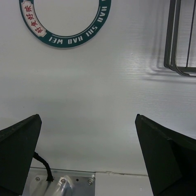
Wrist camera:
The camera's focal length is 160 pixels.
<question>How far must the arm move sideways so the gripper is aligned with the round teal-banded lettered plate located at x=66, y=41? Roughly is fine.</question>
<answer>5 cm to the left</answer>
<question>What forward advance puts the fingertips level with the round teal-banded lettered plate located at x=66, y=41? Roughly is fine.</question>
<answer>about 22 cm</answer>
